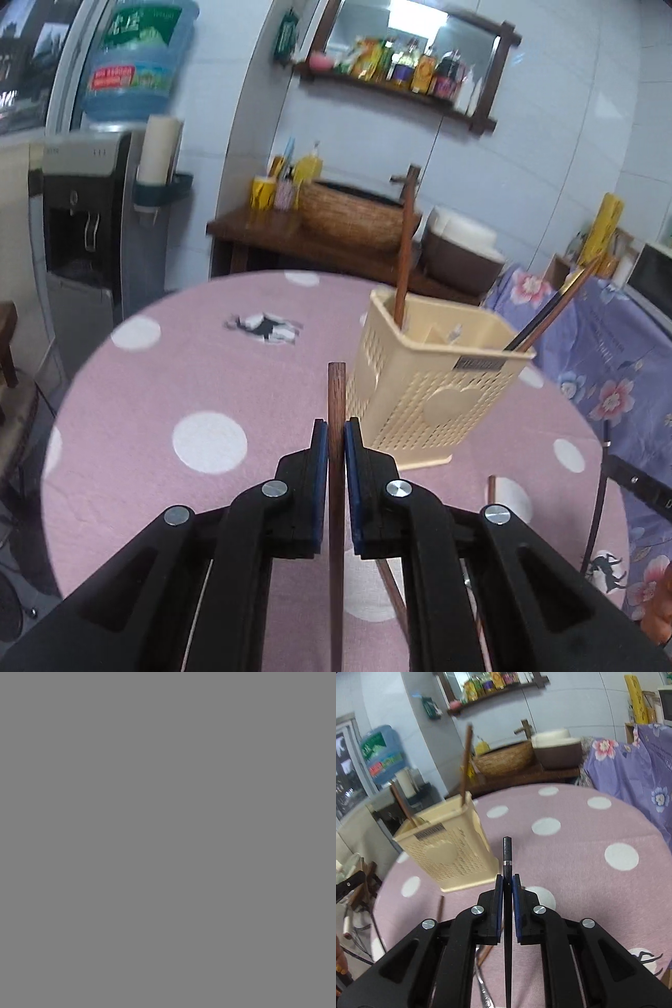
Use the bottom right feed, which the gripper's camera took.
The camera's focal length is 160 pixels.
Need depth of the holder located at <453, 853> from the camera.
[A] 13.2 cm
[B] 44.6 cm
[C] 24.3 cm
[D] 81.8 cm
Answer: C
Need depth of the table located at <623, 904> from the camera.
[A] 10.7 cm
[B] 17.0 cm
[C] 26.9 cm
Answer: B
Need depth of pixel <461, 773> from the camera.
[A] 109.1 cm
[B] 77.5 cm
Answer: A
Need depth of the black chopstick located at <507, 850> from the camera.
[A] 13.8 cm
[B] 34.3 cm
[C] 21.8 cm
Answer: A
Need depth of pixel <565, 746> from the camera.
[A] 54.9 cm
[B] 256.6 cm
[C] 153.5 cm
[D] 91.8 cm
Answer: A
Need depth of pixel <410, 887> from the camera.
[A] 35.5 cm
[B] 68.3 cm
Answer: A
